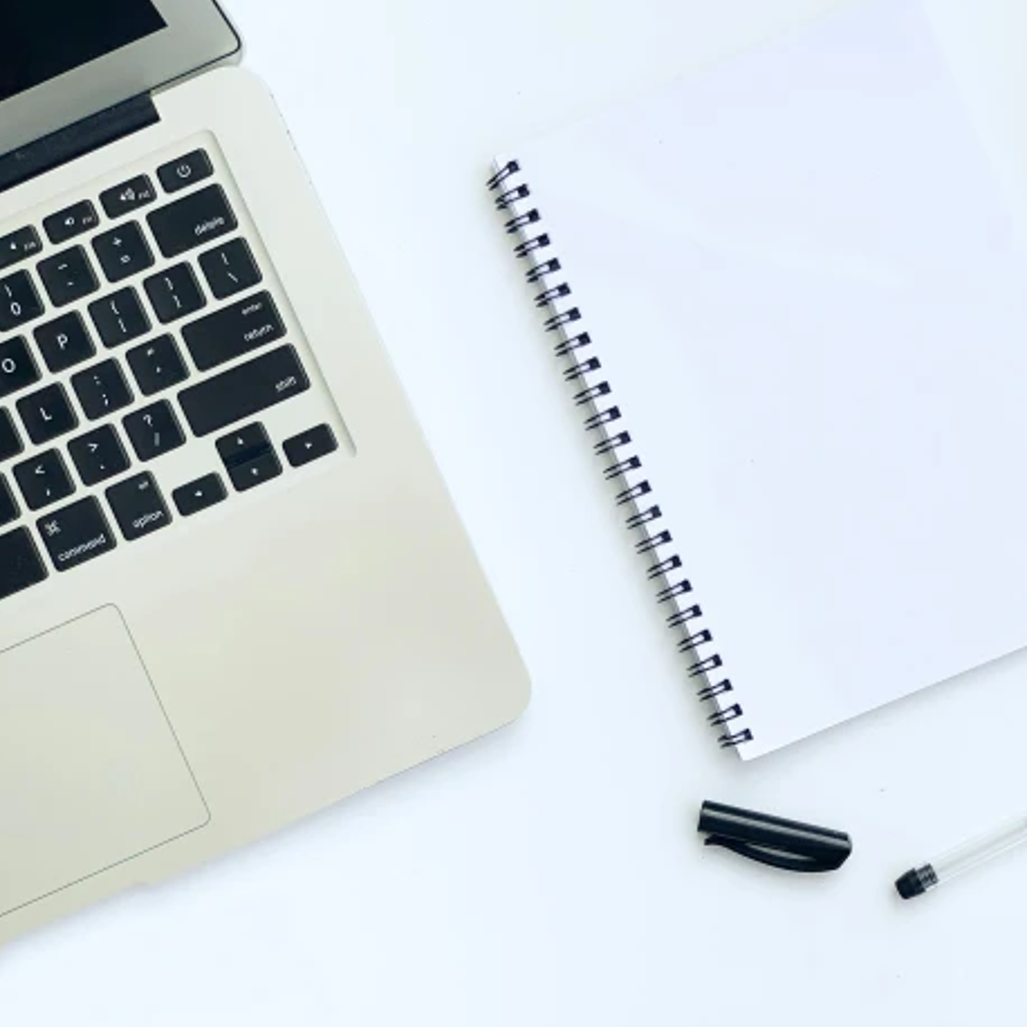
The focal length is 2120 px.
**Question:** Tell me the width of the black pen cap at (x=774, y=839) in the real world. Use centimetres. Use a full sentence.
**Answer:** The black pen cap at (x=774, y=839) measures 1.5 centimetres across.

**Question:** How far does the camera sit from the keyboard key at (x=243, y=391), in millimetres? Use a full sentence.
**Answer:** From where the picture was taken, the keyboard key at (x=243, y=391) is about 632 millimetres away.

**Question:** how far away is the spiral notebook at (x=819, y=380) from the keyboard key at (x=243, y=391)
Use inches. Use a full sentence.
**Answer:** The segment joining the keyboard key at (x=243, y=391) and the spiral notebook at (x=819, y=380) has a length of 7.0 inches.

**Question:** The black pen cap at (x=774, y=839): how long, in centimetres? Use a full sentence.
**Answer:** In real life, the black pen cap at (x=774, y=839) is about 4.9 centimetres long.

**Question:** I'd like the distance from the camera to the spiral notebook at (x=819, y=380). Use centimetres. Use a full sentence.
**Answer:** The z-distance from the camera to the spiral notebook at (x=819, y=380) is 67.5 centimetres.

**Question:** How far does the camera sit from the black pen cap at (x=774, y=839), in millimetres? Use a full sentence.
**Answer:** The z-distance from the camera to the black pen cap at (x=774, y=839) is 672 millimetres.

